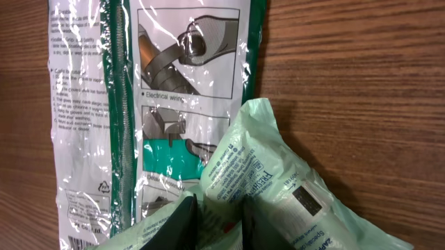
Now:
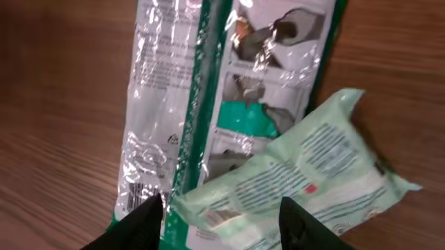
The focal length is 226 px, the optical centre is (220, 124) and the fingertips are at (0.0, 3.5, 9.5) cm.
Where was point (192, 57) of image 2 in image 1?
[106, 91]
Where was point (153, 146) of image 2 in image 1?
[83, 196]
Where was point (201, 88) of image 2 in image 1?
[121, 126]
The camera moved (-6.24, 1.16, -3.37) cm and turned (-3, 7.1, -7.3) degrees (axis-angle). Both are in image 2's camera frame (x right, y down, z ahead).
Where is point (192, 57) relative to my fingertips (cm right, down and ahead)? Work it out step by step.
Same point in image 1: (106, 91)
Lens distortion: small
Corrected for the turn = (106, 91) rotated by (3, -7.1, 7.3) degrees = (73, 59)
Parallax in x = 73 - 192 = -119 px
Pixels from centre = 73 - 220 = -147 px
Depth = (focal length * move right - pixels from centre * move ahead) / parallax = (226 * (-6.24) - (-147) * (-3.37)) / (-119) = (-1410.24 - 495.39) / (-119) = -1905.63 / (-119) = 16.0 cm
Right of the camera = (x - centre x) * depth / focal length = (192 - 220) * 16.0 / 226 = -2.0 cm
Down from the camera = (y - centre y) * depth / focal length = (57 - 124) * 16.0 / 226 = -4.7 cm
From the fingertips = (right, down, depth) - fingertips = (-2.0, -4.7, 16.0) - (0.0, 3.5, 9.5) = (-2.0, -8.2, 6.5) cm
Is that point where the fingertips would close? no
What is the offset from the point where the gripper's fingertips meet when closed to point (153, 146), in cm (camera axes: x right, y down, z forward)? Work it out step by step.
Same point in image 1: (83, 196)
Lens distortion: small
Corrected for the turn = (83, 196) rotated by (3, -7.1, 7.3) degrees = (35, 168)
Parallax in x = 35 - 153 = -118 px
Pixels from centre = 35 - 220 = -185 px
Depth = (focal length * move right - pixels from centre * move ahead) / parallax = (226 * (-6.24) - (-185) * (-3.37)) / (-118) = (-1410.24 - 623.45) / (-118) = -2033.69 / (-118) = 17.2 cm
Right of the camera = (x - centre x) * depth / focal length = (153 - 220) * 17.2 / 226 = -5.1 cm
Down from the camera = (y - centre y) * depth / focal length = (146 - 124) * 17.2 / 226 = 1.7 cm
From the fingertips = (right, down, depth) - fingertips = (-5.1, 1.7, 17.2) - (0.0, 3.5, 9.5) = (-5.1, -1.8, 7.7) cm
Is that point where the fingertips would close? no
